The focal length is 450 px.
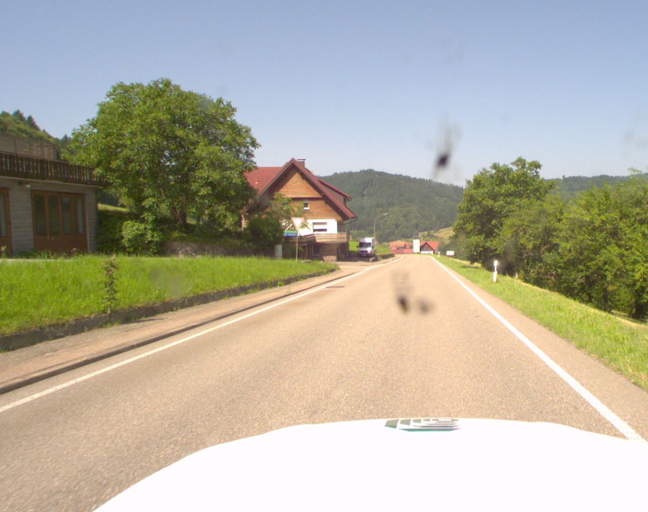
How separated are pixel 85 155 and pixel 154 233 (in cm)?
592

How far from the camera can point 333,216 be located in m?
53.3

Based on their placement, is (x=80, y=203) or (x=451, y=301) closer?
(x=451, y=301)

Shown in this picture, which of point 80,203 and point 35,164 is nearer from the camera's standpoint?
point 35,164

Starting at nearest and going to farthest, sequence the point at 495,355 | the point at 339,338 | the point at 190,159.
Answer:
1. the point at 495,355
2. the point at 339,338
3. the point at 190,159

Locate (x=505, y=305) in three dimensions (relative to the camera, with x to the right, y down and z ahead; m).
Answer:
(4.84, 1.31, 11.24)

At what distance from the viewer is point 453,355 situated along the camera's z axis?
6185 mm

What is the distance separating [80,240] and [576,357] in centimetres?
3131

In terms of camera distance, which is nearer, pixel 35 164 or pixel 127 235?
pixel 35 164

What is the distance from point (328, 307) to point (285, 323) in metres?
2.72

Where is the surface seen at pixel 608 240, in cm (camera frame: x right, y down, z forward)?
(1037, -54, 1472)

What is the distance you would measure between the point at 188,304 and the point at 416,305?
613 centimetres

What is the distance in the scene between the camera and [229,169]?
32690mm

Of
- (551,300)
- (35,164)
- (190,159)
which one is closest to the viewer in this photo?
(551,300)

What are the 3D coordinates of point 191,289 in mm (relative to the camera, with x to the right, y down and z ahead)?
(-3501, 919, 13596)

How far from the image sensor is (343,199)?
5674 centimetres

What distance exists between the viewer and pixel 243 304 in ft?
44.2

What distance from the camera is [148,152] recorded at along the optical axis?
2909 centimetres

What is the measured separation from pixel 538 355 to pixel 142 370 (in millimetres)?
5350

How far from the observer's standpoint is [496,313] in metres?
9.93

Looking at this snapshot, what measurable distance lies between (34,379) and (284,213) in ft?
127

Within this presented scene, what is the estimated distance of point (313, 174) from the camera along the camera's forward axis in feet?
181

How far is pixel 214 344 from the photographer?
322 inches
